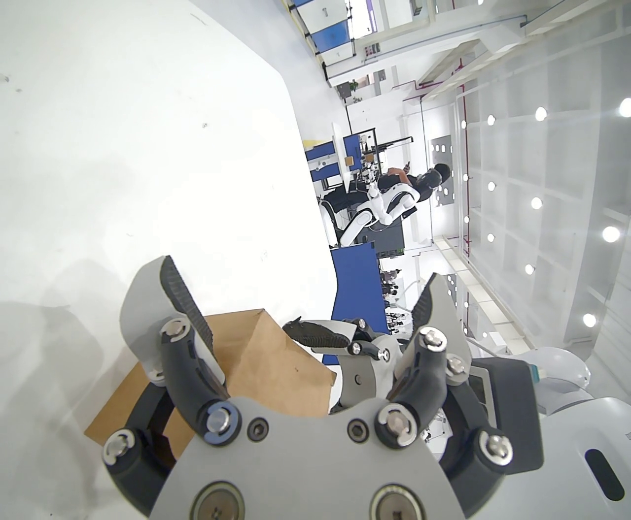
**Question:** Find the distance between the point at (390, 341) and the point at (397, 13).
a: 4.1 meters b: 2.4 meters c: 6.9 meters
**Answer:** c

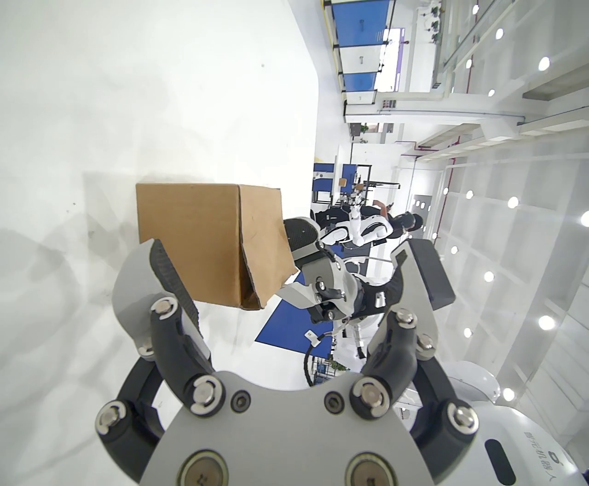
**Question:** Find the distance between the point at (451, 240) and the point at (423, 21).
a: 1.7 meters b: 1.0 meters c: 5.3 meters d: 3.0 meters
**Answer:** c

